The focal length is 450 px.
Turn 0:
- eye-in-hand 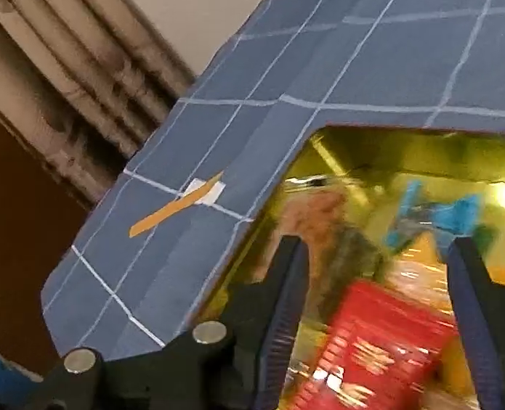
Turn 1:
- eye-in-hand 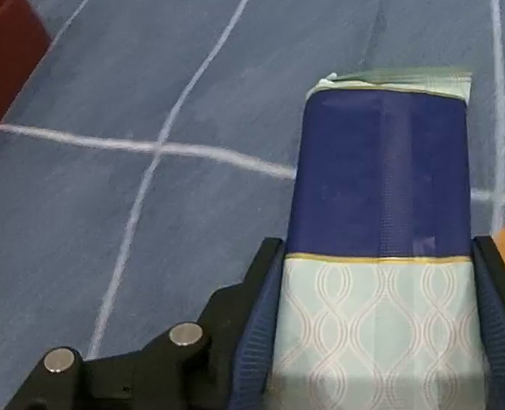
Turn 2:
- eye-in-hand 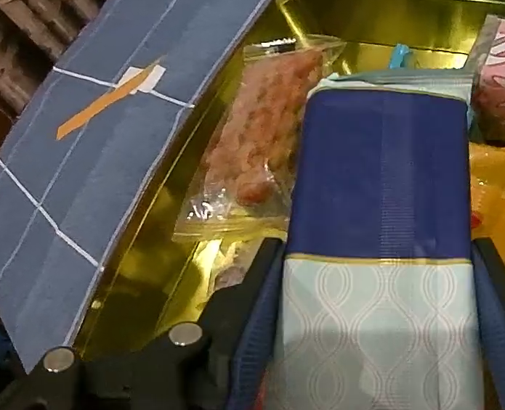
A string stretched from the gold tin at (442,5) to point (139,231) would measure 17.8 centimetres.
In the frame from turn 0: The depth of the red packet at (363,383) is 18.4 centimetres.
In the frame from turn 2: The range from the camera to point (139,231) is 21.0 centimetres.
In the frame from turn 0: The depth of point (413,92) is 32.8 centimetres.
